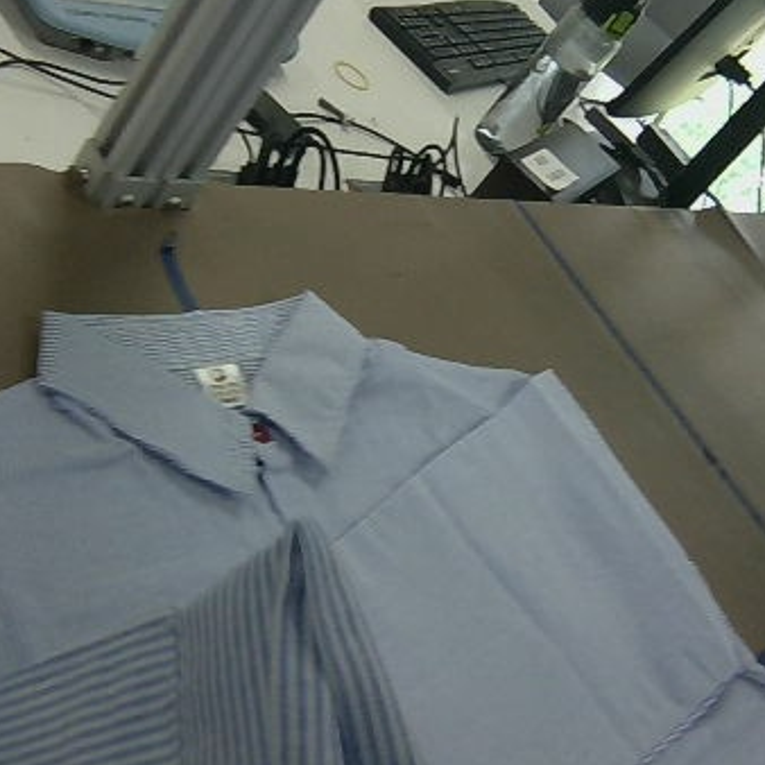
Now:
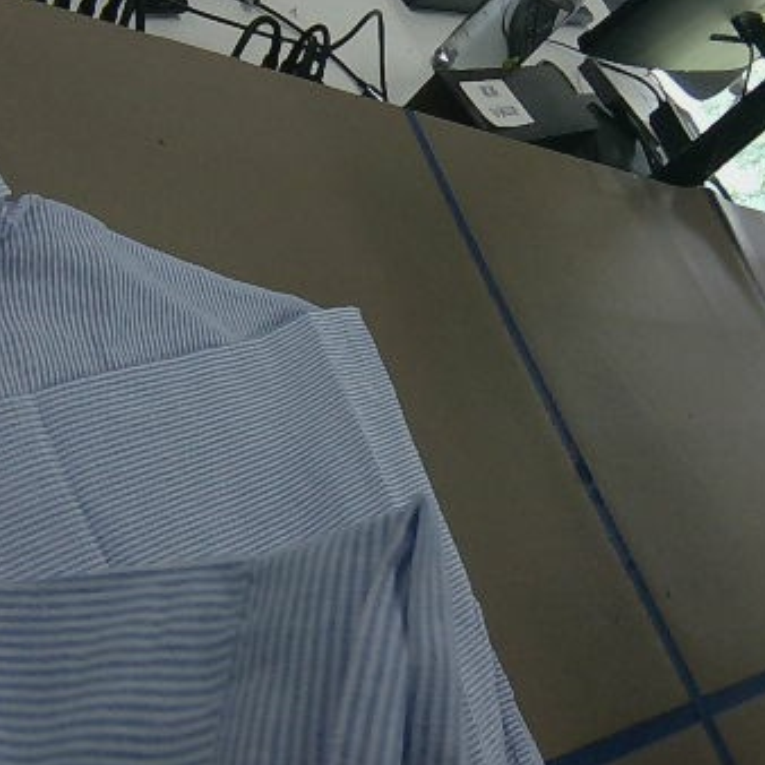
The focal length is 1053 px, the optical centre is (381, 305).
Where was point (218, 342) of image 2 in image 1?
[488, 414]
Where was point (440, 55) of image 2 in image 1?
[481, 130]
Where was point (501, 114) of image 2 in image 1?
[555, 178]
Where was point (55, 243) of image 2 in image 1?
[391, 369]
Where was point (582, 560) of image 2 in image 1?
[731, 521]
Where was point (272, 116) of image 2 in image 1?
[445, 234]
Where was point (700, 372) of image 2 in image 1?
[755, 363]
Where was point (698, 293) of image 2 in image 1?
[735, 298]
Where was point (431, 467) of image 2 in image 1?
[630, 473]
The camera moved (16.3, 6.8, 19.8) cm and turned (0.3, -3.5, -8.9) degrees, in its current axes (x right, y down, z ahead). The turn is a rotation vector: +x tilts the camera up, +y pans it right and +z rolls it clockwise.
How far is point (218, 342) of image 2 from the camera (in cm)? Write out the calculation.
Same point in image 1: (488, 414)
Lens distortion: small
Corrected for the turn = (488, 414) rotated by (-0.3, 3.5, 8.9) degrees = (534, 441)
Disparity in x = 534 - 218 = 316 px
Pixels from centre = 534 - 381 = 153 px
Depth = (focal length * move right - pixels from centre * move ahead) / disparity = (1053 * 16.3 - 153 * 19.8) / 316 = (17163.9 - 3029.4) / 316 = 14134.5 / 316 = 44.7 cm
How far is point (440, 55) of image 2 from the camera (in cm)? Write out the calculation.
Same point in image 1: (481, 130)
Lens distortion: small
Corrected for the turn = (481, 130) rotated by (-0.3, 3.5, 8.9) degrees = (572, 157)
Disparity in x = 572 - 440 = 132 px
Pixels from centre = 572 - 381 = 191 px
Depth = (focal length * move right - pixels from centre * move ahead) / disparity = (1053 * 16.3 - 191 * 19.8) / 132 = (17163.9 - 3781.8) / 132 = 13382.1 / 132 = 101.4 cm
